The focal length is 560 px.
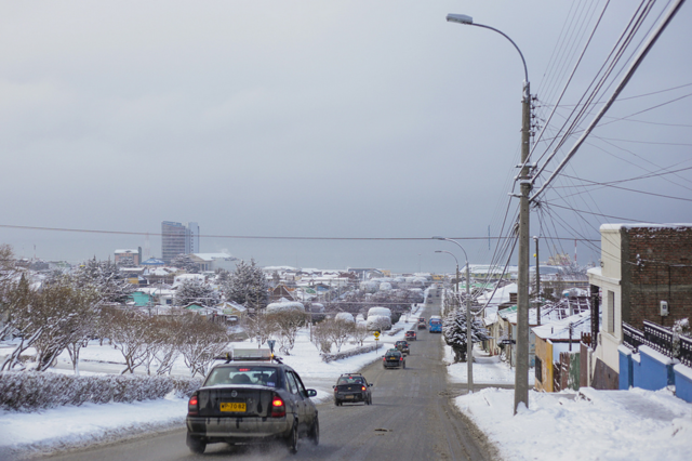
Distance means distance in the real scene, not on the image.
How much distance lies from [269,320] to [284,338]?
9.08ft

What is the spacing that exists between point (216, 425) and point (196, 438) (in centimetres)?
56

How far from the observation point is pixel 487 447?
11500 millimetres

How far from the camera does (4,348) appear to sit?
158 ft

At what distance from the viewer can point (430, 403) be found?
2695 centimetres

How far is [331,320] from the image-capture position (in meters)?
67.9

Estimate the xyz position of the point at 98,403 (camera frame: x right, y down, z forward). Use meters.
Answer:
(-5.80, 4.05, 13.17)

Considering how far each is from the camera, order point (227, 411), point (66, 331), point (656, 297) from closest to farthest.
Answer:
1. point (227, 411)
2. point (656, 297)
3. point (66, 331)

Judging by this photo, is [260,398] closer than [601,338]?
Yes

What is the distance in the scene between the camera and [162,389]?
16516mm

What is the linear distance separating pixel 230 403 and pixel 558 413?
327 inches

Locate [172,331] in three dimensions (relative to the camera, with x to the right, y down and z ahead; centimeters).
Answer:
(-1040, 606, 3362)

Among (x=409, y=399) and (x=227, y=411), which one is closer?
(x=227, y=411)

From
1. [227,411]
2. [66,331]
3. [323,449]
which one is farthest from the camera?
[66,331]

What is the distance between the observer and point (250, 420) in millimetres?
8328

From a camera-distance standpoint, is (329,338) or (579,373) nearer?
(579,373)

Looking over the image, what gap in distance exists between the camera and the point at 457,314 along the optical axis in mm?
57281

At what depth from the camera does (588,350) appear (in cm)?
2631

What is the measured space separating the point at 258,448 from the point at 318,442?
6.69 feet

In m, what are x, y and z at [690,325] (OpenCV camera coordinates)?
(12.55, 3.45, 20.45)

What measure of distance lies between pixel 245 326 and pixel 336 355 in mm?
21452

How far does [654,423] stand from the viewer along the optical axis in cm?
1088

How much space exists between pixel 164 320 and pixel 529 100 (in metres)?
29.6
